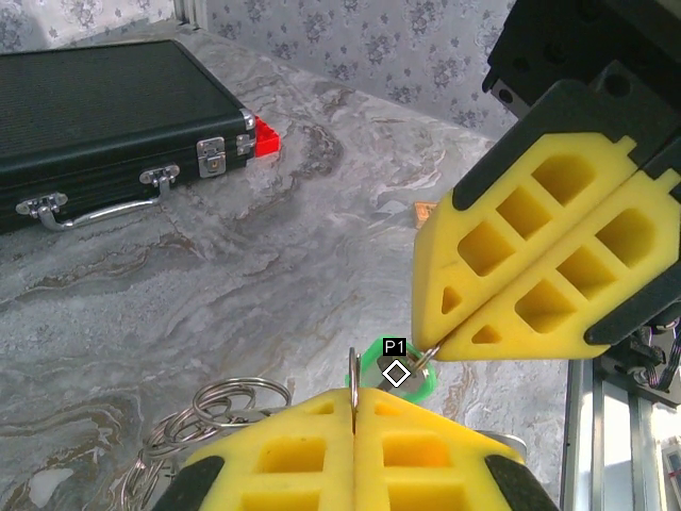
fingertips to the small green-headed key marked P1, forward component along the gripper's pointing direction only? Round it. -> The approach-axis offset between the TCP and the small green-headed key marked P1 is 2 cm.
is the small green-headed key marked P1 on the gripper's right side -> Yes.
